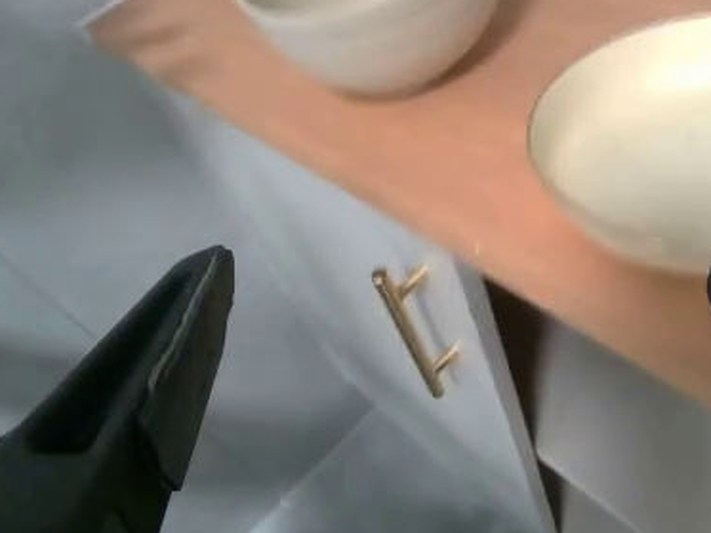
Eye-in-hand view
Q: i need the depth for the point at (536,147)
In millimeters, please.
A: 262 millimeters
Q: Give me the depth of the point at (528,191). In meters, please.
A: 0.263 meters
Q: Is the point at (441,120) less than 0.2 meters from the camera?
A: No
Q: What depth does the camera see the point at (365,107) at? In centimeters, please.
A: 33.8 centimeters
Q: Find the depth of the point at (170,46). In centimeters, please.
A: 45.0 centimeters
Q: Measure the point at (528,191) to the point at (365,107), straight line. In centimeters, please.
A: 11.4 centimeters
